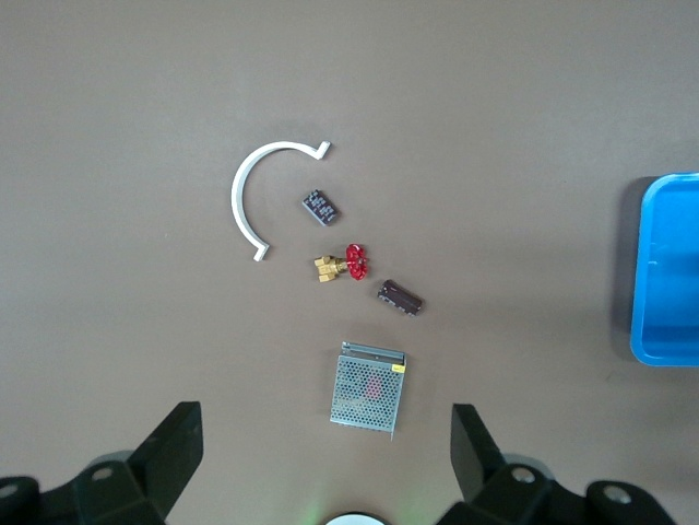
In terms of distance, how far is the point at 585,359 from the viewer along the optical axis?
0.628 m

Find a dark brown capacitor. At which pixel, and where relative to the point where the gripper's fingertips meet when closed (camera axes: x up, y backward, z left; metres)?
(401, 296), offset (0.019, -0.451, -0.080)

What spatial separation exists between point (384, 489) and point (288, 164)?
54.3 cm

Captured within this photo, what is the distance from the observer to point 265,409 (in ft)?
2.272

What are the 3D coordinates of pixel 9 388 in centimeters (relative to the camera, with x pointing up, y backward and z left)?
(-21.1, -73.1, 59.8)

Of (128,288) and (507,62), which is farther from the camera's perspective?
(128,288)

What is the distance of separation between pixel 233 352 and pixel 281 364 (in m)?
0.080

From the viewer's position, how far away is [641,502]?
0.314 feet

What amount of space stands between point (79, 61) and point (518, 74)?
632 millimetres

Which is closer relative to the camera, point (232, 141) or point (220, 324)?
point (232, 141)

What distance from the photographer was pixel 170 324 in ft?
2.237

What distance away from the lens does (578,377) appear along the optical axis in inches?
24.97

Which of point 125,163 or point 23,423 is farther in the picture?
point 23,423

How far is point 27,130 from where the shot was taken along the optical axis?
64.6 centimetres

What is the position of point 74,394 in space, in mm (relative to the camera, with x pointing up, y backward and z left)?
(-218, -721, 478)

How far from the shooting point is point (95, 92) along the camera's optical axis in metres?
0.626

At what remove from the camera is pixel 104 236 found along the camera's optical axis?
66.6cm

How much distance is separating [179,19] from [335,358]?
54.6cm
